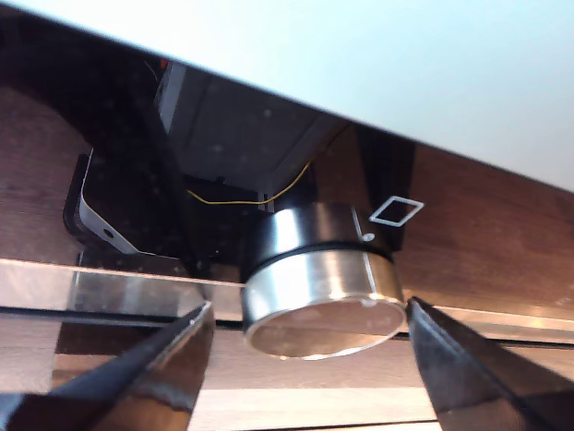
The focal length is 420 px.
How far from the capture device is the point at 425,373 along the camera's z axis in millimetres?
115

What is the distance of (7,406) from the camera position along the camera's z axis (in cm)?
5.7

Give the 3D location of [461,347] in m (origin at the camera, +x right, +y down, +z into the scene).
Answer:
(0.040, 0.030, 0.095)

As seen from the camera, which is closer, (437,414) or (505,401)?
(505,401)

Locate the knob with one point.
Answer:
(322, 279)

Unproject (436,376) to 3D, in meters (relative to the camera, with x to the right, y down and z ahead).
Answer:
(0.039, 0.042, 0.107)

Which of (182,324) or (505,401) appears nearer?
(505,401)

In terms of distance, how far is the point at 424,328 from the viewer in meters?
0.113

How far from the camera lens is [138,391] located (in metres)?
0.086

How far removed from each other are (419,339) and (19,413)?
0.096 m

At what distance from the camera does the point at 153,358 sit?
0.094 m

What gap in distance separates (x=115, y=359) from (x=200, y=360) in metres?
0.027

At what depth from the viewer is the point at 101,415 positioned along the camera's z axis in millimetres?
74

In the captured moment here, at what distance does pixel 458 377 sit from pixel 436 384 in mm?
13

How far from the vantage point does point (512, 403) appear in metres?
0.075

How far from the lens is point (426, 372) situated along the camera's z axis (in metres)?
0.114

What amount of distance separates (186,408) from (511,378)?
0.078 meters
